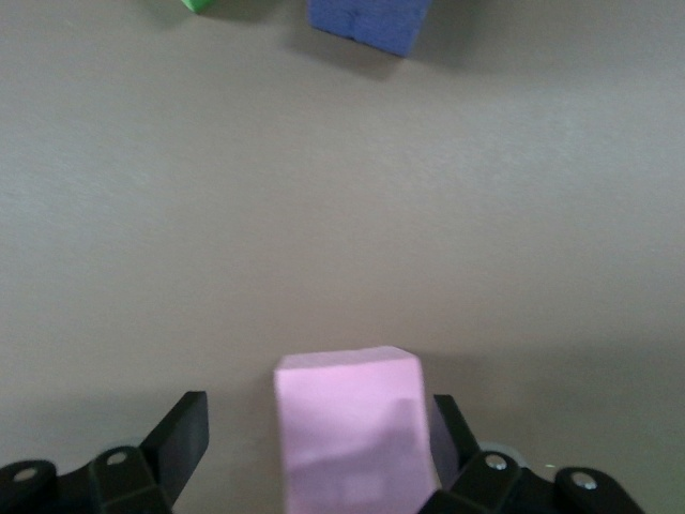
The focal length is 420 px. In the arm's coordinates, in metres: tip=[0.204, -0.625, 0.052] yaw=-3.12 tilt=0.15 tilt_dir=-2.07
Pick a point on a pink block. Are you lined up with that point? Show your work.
Pink block: at (355, 449)
Spot straight below the gripper: (319, 416)
Offset right in the image ≈ 0.014 m
Offset up in the image ≈ -0.013 m
Image right, in the arm's axes = (cos(yaw), sin(yaw)) = (cos(-3.12), sin(-3.12)) = (-1.000, -0.022)
Image up, in the arm's axes = (-sin(yaw), cos(yaw)) = (0.022, -1.000)
Move = offset right × image right + offset up × image up = 0.014 × (-1.000, -0.022) + (-0.013) × (0.022, -1.000) = (-0.014, 0.013) m
New position = tip + move = (0.204, -0.625) + (-0.014, 0.013) = (0.190, -0.612) m
Length of the move = √((-0.014)² + 0.013²) = 0.019 m
Lined up (within 0.02 m)? 0.019 < 0.02, so yes
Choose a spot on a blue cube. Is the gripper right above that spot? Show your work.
Blue cube: at (386, 26)
Spot straight below the gripper: (319, 416)
Offset right in the image ≈ 0.036 m
Offset up in the image ≈ 0.183 m
Image right, in the arm's axes = (cos(yaw), sin(yaw)) = (cos(-3.12), sin(-3.12)) = (-1.000, -0.022)
Image up, in the arm's axes = (-sin(yaw), cos(yaw)) = (0.022, -1.000)
Move = offset right × image right + offset up × image up = 0.036 × (-1.000, -0.022) + 0.183 × (0.022, -1.000) = (-0.032, -0.184) m
New position = tip + move = (0.204, -0.625) + (-0.032, -0.184) = (0.172, -0.809) m
Length of the move = √((-0.032)² + (-0.184)²) = 0.187 m
Lined up (within 0.02 m)? 0.187 ≥ 0.02, so no
